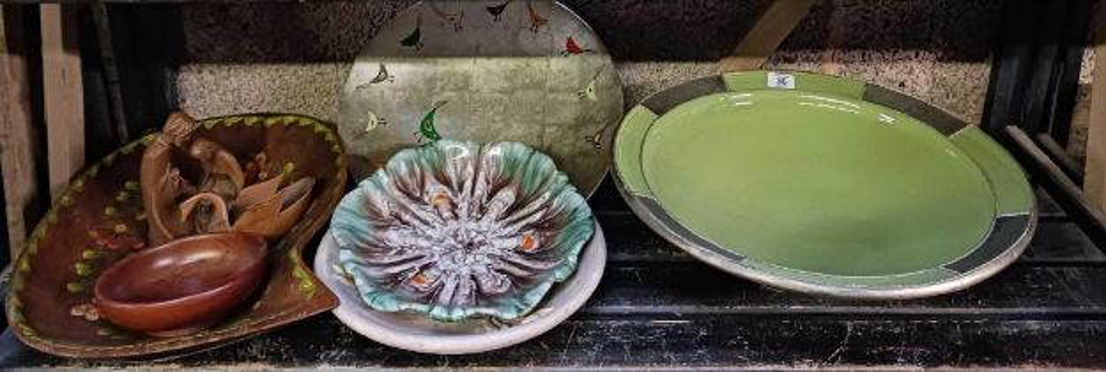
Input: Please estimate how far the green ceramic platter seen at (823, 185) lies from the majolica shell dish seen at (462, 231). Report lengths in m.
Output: I'd say 0.327 m.
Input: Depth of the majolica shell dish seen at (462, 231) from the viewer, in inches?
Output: 55.8 in or so.
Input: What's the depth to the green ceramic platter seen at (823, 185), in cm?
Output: 144.6 cm from the camera.
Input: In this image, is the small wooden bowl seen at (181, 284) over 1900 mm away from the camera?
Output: no
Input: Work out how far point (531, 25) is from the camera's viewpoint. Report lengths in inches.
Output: Its depth is about 59.9 in.
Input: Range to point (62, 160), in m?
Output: The camera is 1.483 m from point (62, 160).
